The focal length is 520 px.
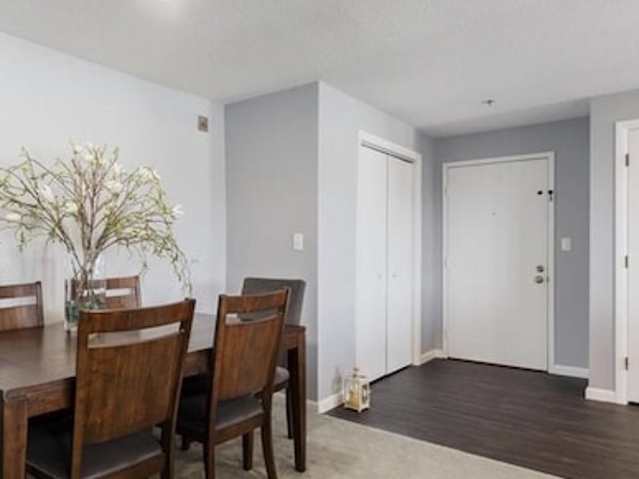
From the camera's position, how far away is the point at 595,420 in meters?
3.62

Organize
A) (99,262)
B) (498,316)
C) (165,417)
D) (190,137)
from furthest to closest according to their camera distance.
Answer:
(498,316), (190,137), (99,262), (165,417)

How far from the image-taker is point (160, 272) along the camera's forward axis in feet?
11.6

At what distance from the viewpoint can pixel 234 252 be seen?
13.1ft

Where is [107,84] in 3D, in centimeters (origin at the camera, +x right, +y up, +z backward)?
(-132, 96, -318)

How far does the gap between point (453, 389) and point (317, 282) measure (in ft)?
5.06

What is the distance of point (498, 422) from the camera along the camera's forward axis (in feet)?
11.5

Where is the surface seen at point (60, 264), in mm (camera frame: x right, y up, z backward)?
(-1508, -142, -2866)

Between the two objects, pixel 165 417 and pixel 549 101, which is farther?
pixel 549 101

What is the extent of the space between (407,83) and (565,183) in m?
2.02

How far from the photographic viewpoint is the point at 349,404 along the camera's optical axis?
3640mm

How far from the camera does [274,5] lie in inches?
97.2

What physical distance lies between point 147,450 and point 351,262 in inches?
94.8

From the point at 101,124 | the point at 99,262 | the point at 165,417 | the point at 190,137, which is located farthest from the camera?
the point at 190,137

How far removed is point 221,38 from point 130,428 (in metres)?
2.06

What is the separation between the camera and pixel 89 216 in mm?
2526

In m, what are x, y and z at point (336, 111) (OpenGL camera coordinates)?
(0.10, 0.90, -3.81)

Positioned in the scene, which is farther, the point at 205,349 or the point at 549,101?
the point at 549,101

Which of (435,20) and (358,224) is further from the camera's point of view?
(358,224)

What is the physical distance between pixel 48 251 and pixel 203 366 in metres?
1.40

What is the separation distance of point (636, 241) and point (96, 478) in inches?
154

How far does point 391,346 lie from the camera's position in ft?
15.2

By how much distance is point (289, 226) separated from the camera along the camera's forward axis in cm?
372
